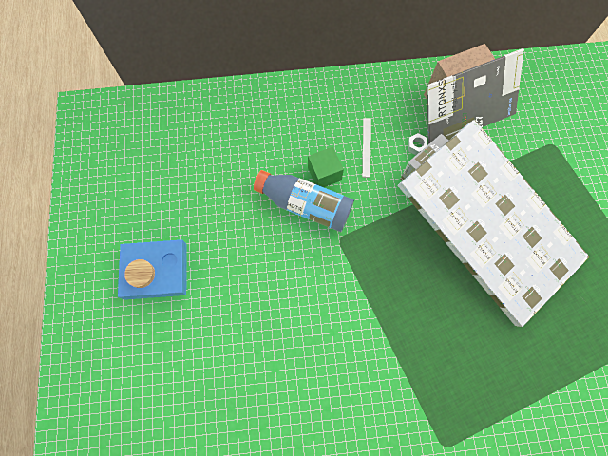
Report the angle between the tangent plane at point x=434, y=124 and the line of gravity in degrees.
31
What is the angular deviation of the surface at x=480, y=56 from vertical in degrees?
90
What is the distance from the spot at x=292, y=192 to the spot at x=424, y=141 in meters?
0.213
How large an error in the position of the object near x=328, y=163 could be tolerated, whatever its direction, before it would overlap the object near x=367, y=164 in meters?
0.030
